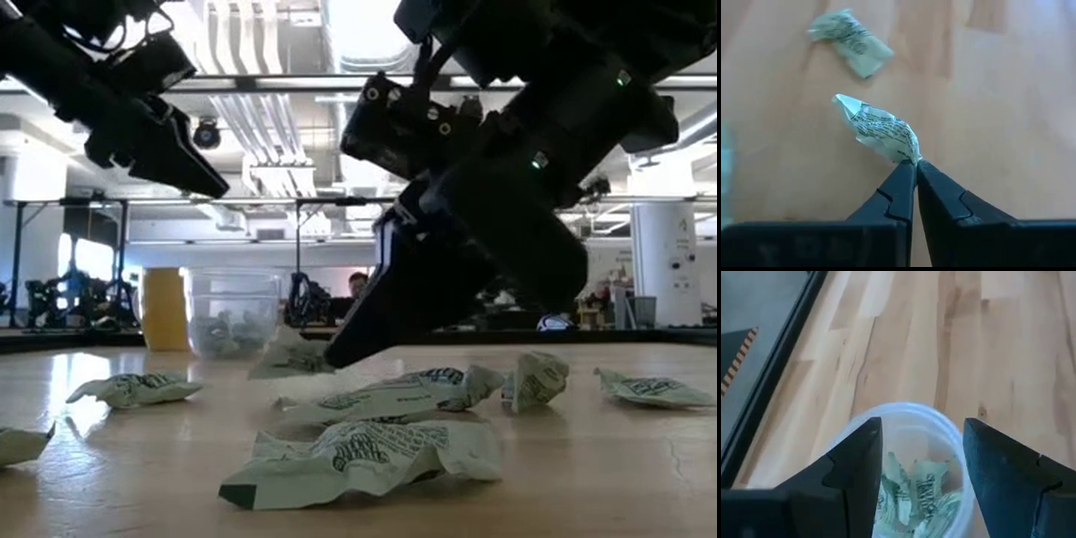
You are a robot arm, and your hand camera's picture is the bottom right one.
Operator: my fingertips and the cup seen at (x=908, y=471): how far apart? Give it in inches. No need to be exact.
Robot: About 6 inches.
